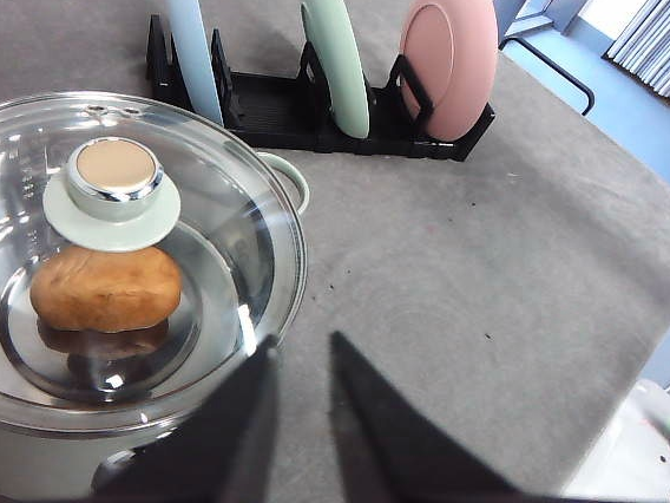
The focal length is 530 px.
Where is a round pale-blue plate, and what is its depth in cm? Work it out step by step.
Pixel: (188, 19)
Endpoints: (171, 35), (205, 28)
Size in the image = √((205 − 171)² + (35 − 28)²) = 35 px
Physical size ≈ 3.0 cm
Depth = focal length × physical size ÷ size in the image = 530 × 3.0 ÷ 35 = 45.4 cm
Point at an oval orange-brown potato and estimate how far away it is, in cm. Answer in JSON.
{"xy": [109, 288], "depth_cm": 34.4}
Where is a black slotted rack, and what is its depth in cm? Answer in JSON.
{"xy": [274, 102], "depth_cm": 67.7}
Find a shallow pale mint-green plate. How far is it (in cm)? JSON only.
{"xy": [334, 43], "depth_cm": 53.9}
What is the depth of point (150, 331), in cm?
40.6
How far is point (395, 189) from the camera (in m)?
0.648
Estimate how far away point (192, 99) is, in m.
0.519
